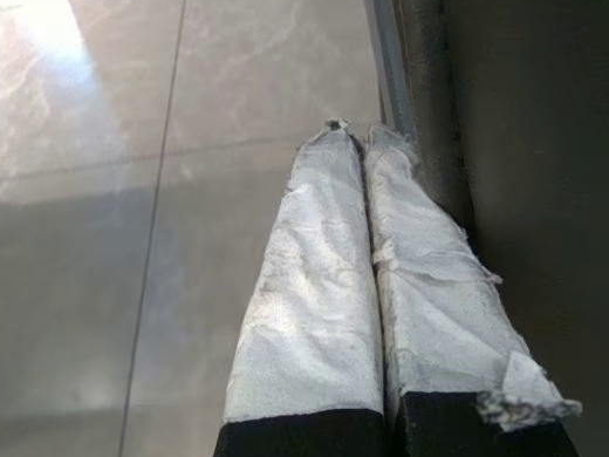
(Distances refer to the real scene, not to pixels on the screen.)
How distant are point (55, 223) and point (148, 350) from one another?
12.98 inches

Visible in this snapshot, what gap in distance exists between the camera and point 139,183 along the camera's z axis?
1279 mm

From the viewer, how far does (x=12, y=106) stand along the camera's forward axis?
4.888 ft

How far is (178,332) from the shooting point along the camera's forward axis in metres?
1.056

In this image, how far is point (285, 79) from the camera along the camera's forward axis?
1.421 metres

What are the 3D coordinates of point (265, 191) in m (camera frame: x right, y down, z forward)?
(-0.064, -0.061, 1.218)

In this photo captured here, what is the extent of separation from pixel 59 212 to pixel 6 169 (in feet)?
0.598

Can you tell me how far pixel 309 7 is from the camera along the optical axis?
62.39 inches

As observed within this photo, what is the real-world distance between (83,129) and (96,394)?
0.586m

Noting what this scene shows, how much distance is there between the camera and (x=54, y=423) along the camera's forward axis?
3.219ft

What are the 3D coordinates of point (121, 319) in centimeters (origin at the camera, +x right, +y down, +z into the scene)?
(-26.1, 12.8, 108.2)

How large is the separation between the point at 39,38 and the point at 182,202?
69.8 cm

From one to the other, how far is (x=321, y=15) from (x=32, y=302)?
826 mm

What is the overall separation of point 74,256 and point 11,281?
102 millimetres

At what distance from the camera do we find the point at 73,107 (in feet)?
4.789

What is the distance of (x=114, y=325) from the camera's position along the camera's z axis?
3.537 ft

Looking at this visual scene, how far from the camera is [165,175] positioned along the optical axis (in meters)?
1.285

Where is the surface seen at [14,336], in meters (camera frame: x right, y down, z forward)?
(-0.417, 0.154, 1.090)
